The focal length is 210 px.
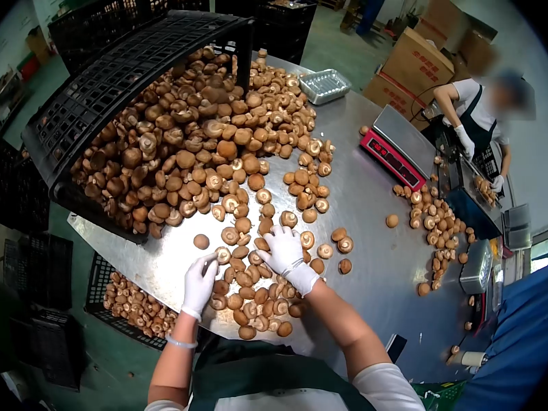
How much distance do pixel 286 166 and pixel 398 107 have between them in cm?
196.8

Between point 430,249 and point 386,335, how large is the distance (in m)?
0.385

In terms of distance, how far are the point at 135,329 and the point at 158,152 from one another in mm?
791

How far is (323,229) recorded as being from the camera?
1.965 feet

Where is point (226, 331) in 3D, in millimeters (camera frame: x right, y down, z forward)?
(-119, 325, 464)

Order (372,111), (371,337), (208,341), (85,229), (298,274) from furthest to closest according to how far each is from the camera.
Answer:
(372,111), (208,341), (85,229), (298,274), (371,337)

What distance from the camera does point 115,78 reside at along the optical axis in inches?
10.01

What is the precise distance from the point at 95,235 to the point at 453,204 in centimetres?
143.5

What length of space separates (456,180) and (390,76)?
4.710ft

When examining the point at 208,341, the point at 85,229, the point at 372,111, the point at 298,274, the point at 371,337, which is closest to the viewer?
the point at 371,337

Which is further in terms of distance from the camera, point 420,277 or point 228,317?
point 420,277

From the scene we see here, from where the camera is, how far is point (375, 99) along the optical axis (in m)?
1.837

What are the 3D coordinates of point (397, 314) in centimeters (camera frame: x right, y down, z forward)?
(40.5, 34.7, 53.2)

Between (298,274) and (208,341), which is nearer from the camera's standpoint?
(298,274)

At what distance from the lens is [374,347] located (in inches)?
11.22

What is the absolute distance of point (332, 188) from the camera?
0.661 m

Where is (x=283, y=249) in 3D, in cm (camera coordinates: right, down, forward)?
(2.2, 9.9, 46.7)

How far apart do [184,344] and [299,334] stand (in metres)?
0.300

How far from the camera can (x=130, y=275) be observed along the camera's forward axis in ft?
1.509

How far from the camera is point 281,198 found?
1.994ft

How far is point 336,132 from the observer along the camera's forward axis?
0.753m

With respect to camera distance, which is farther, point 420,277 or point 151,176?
point 420,277

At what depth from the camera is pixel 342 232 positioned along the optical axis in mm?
565
